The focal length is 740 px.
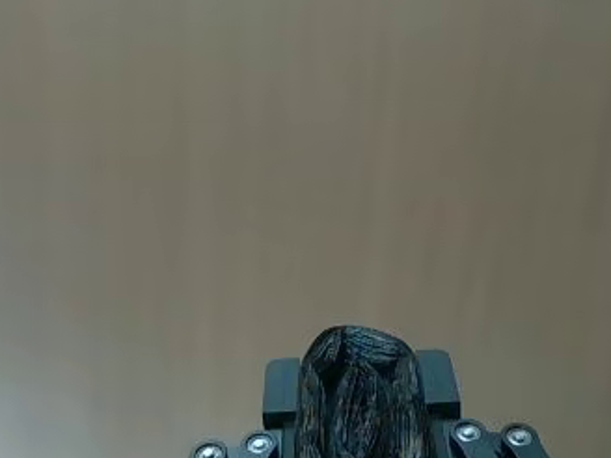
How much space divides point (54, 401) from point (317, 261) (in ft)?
0.759

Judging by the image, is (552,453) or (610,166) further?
(552,453)

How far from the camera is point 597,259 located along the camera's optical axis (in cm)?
41.3

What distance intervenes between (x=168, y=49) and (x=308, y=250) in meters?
0.148

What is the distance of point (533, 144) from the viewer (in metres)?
0.398

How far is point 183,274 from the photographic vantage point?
484 millimetres

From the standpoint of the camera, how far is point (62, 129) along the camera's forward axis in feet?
1.533

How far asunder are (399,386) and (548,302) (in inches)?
12.08

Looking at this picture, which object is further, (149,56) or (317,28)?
(149,56)

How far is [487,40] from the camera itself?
384 millimetres

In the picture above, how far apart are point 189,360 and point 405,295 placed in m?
0.156

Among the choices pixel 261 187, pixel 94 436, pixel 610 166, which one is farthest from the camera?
pixel 94 436

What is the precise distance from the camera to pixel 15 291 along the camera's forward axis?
0.521 metres

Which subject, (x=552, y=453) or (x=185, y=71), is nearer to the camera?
(x=185, y=71)

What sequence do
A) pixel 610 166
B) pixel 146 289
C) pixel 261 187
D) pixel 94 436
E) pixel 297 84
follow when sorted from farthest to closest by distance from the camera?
pixel 94 436 > pixel 146 289 > pixel 261 187 > pixel 297 84 > pixel 610 166

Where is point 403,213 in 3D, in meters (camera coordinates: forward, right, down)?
(0.432, 0.058, -0.010)

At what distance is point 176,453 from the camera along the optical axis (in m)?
0.538

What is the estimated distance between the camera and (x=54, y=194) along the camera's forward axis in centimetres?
48.5

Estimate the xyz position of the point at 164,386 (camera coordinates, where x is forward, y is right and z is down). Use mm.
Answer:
(520, -95, 106)

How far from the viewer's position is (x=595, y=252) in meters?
0.411

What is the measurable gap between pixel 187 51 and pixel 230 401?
9.27 inches

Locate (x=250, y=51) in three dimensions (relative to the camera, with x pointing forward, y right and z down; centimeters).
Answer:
(41.9, -3.2, -10.3)

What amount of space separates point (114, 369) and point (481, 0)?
1.135 feet
